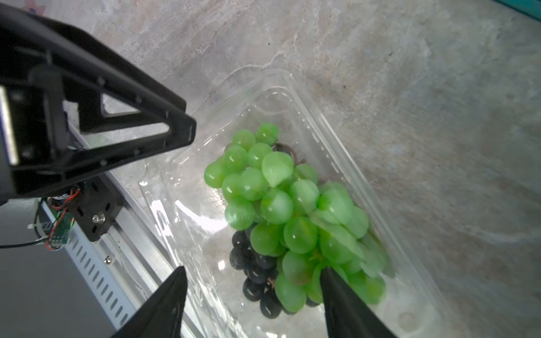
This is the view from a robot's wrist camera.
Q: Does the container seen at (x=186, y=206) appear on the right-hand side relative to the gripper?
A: No.
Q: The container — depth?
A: 0.224 m.
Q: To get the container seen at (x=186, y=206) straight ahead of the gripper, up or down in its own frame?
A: Down.
